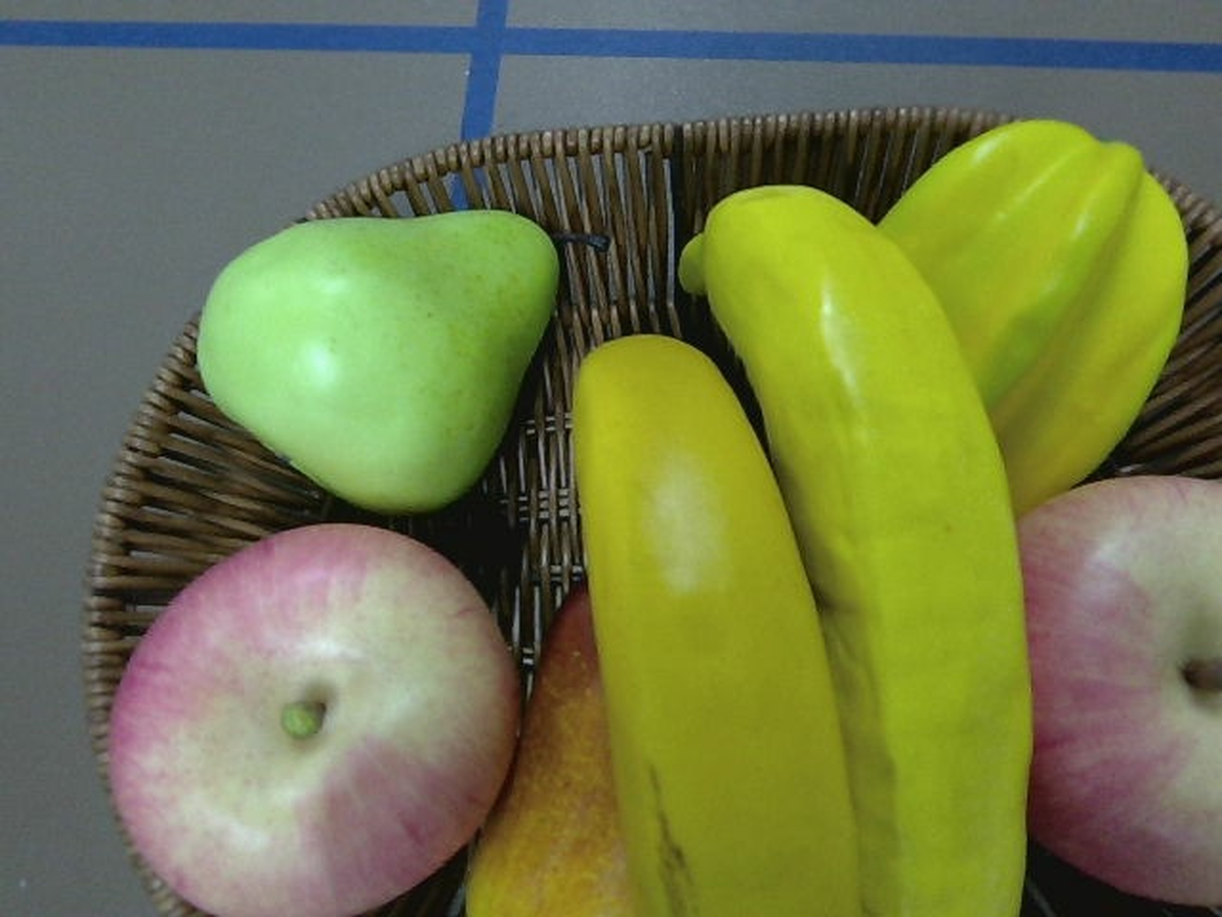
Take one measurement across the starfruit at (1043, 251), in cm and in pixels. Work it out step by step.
Actual span ≈ 7.5 cm
Endpoints: (988, 134), (1128, 427)
Span in the image = √((1128 - 988)² + (427 - 134)²) = 325 px
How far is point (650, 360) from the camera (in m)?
0.163
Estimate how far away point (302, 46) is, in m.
0.298
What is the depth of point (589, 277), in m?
0.257
